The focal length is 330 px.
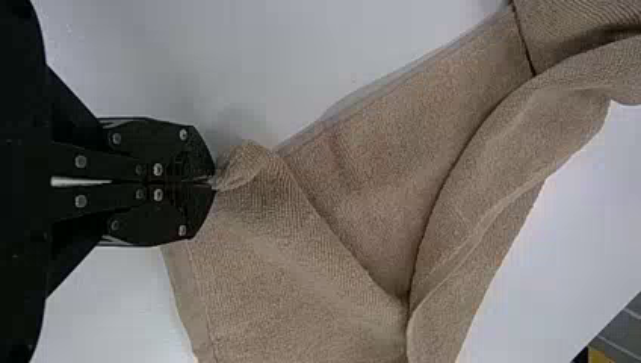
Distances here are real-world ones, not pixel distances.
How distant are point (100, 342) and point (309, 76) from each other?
0.22 m

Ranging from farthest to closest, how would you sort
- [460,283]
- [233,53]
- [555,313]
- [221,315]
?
[555,313] → [460,283] → [221,315] → [233,53]

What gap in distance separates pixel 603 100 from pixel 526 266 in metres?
0.18

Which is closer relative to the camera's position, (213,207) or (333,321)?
(213,207)

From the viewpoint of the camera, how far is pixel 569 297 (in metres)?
0.39

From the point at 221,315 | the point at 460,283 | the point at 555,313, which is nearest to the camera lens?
the point at 221,315

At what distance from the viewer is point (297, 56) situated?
21.4 centimetres

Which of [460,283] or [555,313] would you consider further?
[555,313]

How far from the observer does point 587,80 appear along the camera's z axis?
0.25m

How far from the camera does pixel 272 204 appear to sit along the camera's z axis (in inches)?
8.22

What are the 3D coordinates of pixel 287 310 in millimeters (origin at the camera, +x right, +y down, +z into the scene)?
(-28, 97, 242)

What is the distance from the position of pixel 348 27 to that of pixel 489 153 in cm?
15.4

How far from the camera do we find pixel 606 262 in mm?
402

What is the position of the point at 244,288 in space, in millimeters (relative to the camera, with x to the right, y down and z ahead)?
(-56, 74, 226)

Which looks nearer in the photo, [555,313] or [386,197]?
[386,197]

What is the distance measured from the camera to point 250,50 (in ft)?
0.66

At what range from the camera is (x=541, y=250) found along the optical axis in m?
0.35

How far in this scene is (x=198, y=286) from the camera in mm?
215

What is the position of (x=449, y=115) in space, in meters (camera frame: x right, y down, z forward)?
(0.100, -0.052, 0.264)

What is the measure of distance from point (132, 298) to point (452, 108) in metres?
0.27

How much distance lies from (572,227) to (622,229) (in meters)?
0.10

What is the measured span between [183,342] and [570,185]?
0.39 meters

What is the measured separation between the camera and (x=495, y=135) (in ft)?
0.88
